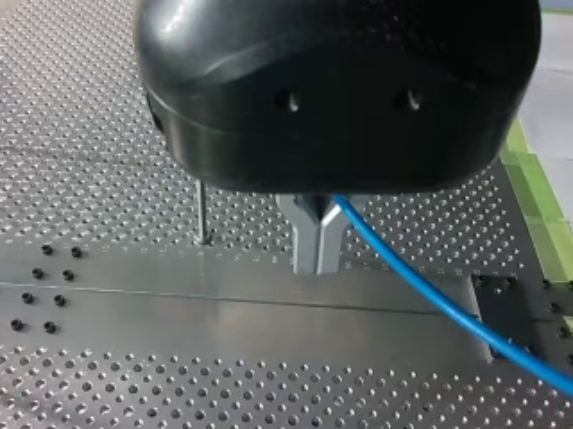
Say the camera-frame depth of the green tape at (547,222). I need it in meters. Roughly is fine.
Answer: Around 0.66m
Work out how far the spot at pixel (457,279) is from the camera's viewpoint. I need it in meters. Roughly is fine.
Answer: Around 0.59m
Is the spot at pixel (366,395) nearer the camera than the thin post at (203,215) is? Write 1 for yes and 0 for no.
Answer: 1
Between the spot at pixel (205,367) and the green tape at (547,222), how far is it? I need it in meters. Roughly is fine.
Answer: Around 0.44m
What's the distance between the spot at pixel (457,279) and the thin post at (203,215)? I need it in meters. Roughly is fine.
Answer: Around 0.28m
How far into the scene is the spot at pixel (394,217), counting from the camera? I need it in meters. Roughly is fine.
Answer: Around 0.64m
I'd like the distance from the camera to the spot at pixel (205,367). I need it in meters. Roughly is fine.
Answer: Around 0.50m
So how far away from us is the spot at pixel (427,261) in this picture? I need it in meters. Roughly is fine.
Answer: Around 0.60m
